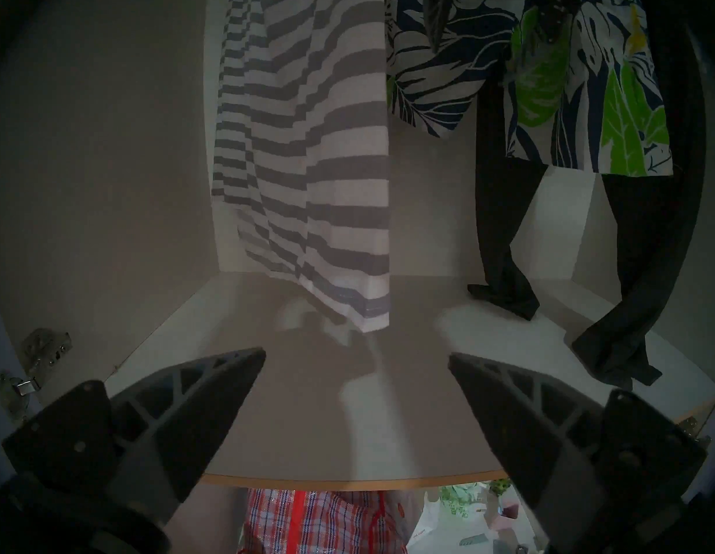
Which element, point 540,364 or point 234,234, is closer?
point 540,364

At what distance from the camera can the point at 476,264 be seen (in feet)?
2.375

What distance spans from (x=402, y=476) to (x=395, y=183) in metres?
0.568

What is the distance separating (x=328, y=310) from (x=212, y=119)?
1.610 ft

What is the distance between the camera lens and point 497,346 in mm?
445

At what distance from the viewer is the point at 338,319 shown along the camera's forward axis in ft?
1.659

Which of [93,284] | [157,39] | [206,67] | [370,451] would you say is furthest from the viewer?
[206,67]

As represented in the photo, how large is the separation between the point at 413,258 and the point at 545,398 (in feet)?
2.134

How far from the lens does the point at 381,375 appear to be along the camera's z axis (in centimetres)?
37.1

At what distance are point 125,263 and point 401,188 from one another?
1.821 ft

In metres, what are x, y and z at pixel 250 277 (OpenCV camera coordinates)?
(-0.261, 0.000, 0.677)

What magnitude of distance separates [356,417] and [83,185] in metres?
0.421

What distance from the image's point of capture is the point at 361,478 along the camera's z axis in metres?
0.237

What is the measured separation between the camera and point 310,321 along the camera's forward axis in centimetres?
49.5

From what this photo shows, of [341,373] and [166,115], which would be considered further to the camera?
[166,115]

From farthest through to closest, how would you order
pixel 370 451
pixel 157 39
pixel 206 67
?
pixel 206 67
pixel 157 39
pixel 370 451

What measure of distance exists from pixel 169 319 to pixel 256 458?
13.61 inches

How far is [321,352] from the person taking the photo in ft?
1.347

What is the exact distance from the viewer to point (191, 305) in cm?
53.0

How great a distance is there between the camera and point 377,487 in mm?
236

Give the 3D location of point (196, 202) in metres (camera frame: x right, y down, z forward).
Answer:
(-0.346, -0.160, 0.575)

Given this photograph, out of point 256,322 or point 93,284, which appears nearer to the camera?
point 93,284

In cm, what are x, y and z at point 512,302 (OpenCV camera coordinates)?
(31.7, 5.2, 55.6)
